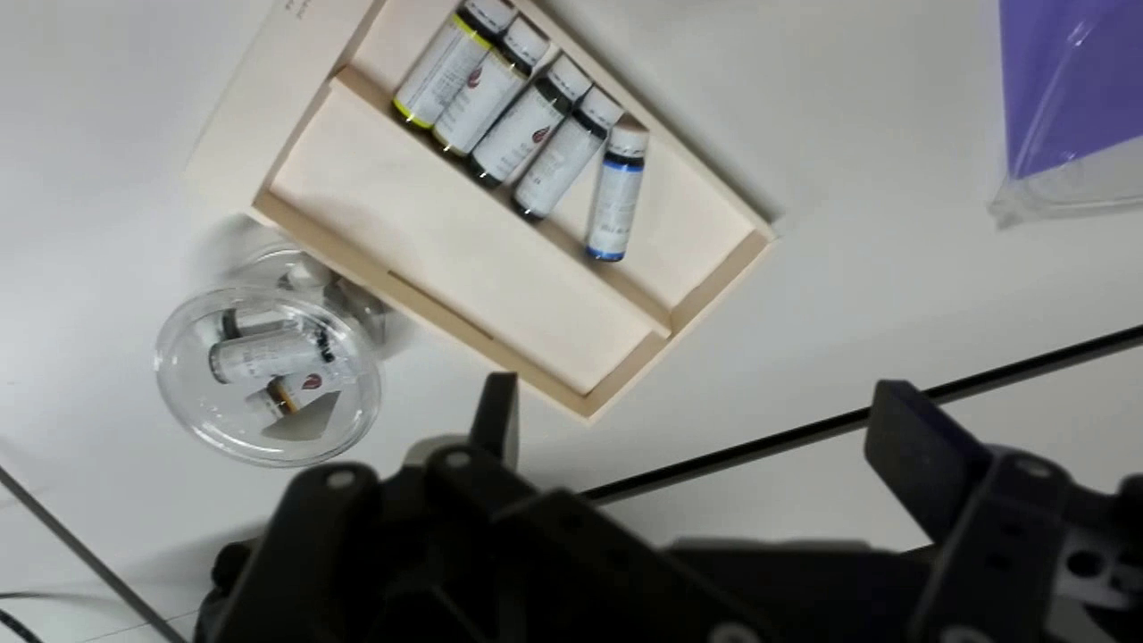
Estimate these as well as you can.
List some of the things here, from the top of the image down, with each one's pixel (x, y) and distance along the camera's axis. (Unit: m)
- small glass vial: [461, 44], 0.328 m
- clear plastic container: [1073, 69], 0.376 m
- small glass vial: [491, 87], 0.340 m
- small glass vial: [542, 106], 0.346 m
- wooden tray: [305, 139], 0.366 m
- small glass vial: [576, 141], 0.355 m
- small glass vial: [618, 186], 0.369 m
- small glass vial: [235, 322], 0.362 m
- small glass vial: [261, 356], 0.357 m
- clear plastic container: [272, 365], 0.360 m
- small glass vial: [284, 396], 0.390 m

